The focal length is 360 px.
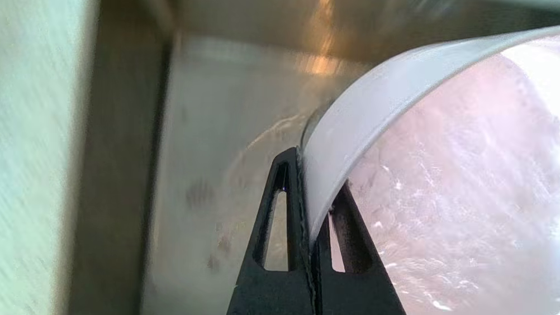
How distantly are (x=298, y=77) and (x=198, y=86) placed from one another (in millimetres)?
127

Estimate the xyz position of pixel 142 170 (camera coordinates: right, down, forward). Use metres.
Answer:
(-0.148, 0.014, 0.385)

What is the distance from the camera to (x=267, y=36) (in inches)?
15.90

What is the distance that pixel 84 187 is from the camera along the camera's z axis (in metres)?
0.245

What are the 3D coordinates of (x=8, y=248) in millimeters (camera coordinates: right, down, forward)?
(-179, 60, 227)

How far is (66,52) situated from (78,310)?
18.2cm

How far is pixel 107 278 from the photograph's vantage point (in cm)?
30.7

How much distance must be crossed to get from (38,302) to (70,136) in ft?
0.371

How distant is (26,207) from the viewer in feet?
0.750

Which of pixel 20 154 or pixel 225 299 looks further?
pixel 225 299

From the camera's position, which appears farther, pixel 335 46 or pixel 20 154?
pixel 335 46

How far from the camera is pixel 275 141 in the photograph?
18.63 inches

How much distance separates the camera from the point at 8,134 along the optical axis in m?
0.228

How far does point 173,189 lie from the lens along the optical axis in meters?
0.455

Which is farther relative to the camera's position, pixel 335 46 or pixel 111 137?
pixel 335 46

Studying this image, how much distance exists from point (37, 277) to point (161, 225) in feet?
0.735

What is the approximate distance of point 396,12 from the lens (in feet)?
1.069

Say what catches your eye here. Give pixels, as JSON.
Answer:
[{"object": "bowl", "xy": [465, 207]}]
